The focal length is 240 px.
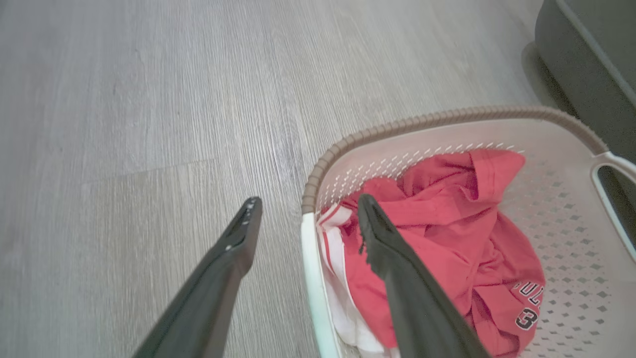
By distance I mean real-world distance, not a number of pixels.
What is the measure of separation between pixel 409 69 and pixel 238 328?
1.544 ft

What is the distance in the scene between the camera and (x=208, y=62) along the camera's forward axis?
15.63 inches

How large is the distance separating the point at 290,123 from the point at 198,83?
0.162 m

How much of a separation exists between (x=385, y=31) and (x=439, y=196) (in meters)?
0.350

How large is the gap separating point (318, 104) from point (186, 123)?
201 mm

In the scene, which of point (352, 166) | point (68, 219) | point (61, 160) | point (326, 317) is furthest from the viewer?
point (61, 160)

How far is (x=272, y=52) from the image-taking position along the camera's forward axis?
1.363ft

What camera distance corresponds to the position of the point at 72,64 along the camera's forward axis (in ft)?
1.231

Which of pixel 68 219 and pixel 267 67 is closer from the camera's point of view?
pixel 68 219

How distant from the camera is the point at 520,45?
47.8 cm

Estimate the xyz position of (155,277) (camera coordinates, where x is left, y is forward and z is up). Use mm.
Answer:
(193, 284, -129)

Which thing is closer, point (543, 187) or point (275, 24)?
point (543, 187)

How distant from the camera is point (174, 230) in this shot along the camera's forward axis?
305mm

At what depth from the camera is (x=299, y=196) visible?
0.330 m

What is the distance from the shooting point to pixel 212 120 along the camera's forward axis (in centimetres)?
36.2

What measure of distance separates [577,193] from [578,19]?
285 millimetres

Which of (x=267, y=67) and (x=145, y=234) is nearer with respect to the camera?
(x=145, y=234)

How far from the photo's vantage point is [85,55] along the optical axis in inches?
15.07

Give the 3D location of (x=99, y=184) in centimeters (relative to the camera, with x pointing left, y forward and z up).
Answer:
(29.1, 31.6, -2.0)

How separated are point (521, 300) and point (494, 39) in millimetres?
487

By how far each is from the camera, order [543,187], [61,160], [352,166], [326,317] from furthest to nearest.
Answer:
[61,160] → [543,187] → [352,166] → [326,317]

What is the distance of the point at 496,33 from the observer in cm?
48.4

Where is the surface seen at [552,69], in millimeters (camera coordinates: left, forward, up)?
(-405, 392, 172)
